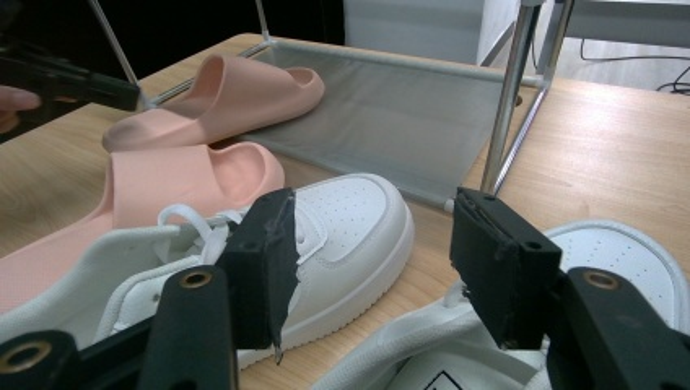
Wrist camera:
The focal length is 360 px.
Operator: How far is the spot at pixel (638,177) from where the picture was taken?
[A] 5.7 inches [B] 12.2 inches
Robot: B
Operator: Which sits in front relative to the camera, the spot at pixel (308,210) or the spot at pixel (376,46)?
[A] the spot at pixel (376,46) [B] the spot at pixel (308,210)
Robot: B
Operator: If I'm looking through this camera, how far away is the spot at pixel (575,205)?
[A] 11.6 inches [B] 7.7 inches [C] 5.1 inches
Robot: A
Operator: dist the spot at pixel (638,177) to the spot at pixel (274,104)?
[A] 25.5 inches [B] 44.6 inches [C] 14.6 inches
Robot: C
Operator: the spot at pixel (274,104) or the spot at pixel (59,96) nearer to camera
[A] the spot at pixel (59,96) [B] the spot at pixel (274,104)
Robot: A
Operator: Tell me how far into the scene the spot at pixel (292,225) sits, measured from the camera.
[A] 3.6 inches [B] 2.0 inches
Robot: A
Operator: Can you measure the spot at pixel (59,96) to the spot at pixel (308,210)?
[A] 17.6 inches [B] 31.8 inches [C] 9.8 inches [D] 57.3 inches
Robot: C
